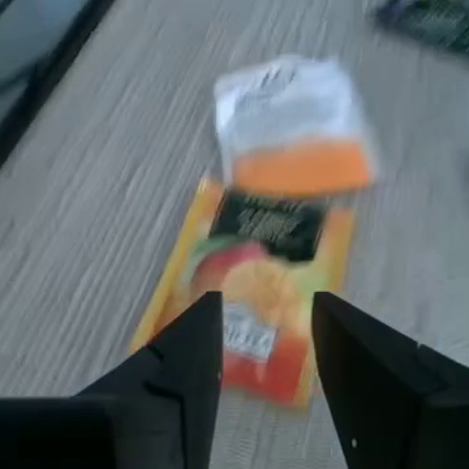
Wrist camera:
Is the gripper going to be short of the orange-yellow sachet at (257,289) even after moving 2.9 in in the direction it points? no
